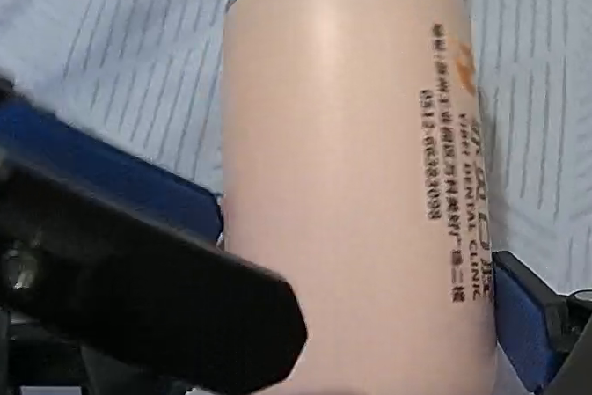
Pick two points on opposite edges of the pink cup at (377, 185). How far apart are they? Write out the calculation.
Real span ≈ 5.2 cm
Endpoints: (223, 195), (486, 179)
Span in the image = sqrt((486 - 223)^2 + (195 - 179)^2) = 263 px
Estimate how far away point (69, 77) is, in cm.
19.8
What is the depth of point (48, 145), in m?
0.127
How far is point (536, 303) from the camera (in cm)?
10.5
